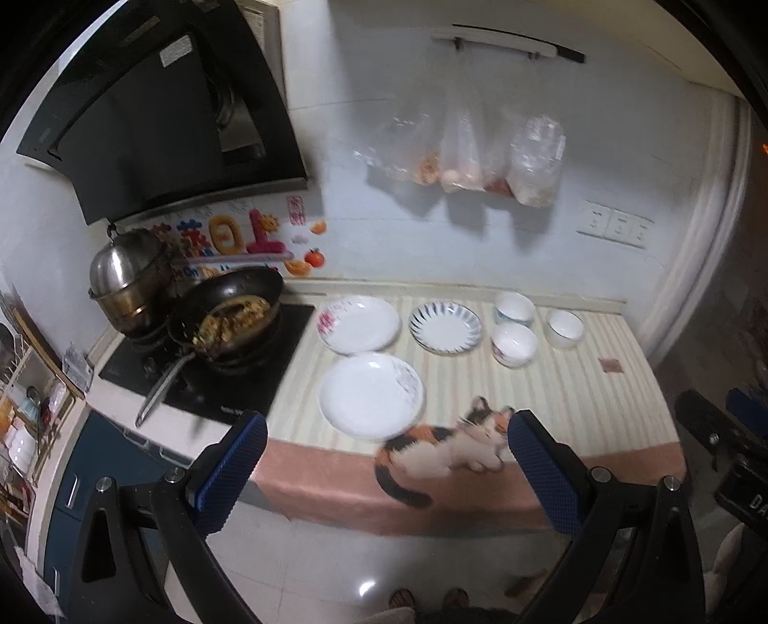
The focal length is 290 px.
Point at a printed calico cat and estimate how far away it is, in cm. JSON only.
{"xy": [447, 447], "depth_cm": 51.5}
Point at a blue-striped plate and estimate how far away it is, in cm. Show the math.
Position in the image: (445, 328)
Edges: (409, 328), (483, 328)
Size in the image = 483 - 409 = 74 px
Actual size ≈ 19.9 cm
Distance from the camera = focal length * actual size / size in the image = 290 * 19.9 / 74 = 78.0 cm
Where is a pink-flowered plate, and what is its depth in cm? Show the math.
Position in the image: (359, 324)
Edges: (318, 331), (399, 316)
Size in the image = sqrt((399 - 318)^2 + (331 - 316)^2) = 82 px
Actual size ≈ 22.2 cm
Distance from the camera = focal length * actual size / size in the image = 290 * 22.2 / 82 = 78.5 cm
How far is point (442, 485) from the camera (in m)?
0.459
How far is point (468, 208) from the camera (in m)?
0.695
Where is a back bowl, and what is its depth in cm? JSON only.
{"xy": [515, 308], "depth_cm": 74.1}
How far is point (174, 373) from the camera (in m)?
0.443
